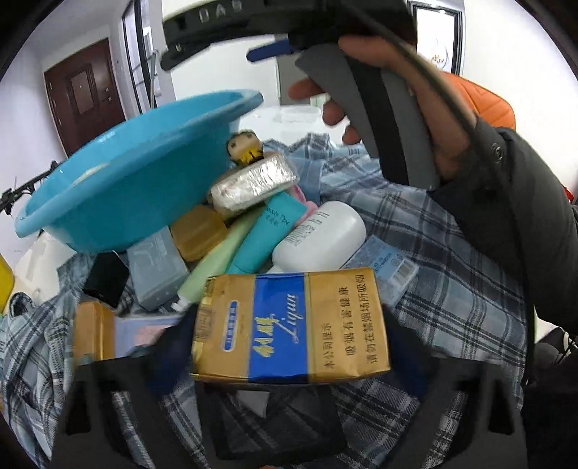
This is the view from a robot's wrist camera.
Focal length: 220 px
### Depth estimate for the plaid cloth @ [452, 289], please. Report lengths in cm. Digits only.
13.4

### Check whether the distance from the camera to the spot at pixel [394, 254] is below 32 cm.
Yes

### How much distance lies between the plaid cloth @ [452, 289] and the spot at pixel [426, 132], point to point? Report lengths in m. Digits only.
0.115

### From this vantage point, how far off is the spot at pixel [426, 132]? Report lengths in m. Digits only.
0.100

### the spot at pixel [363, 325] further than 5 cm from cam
Yes

